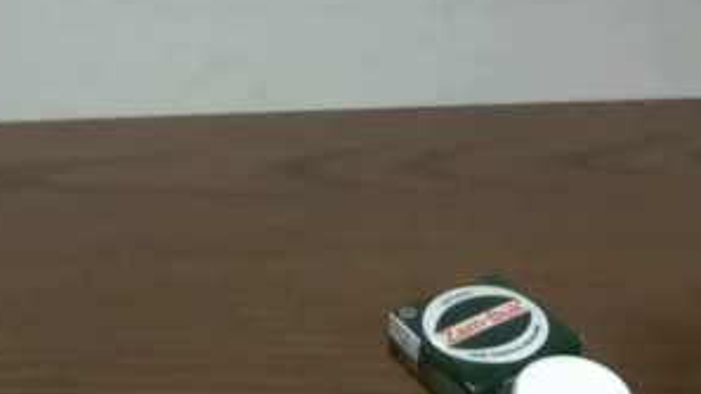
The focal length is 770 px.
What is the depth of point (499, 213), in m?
0.479
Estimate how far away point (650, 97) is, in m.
0.615
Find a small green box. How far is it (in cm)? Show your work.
Position in the image: (470, 331)
Edges: (429, 389), (525, 295)
Size in the image = √((525 - 429)² + (389 - 295)²) = 134 px
Physical size ≈ 6.3 cm
Depth = focal length × physical size / size in the image = 770 × 6.3 / 134 = 36.2 cm
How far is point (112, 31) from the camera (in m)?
0.603
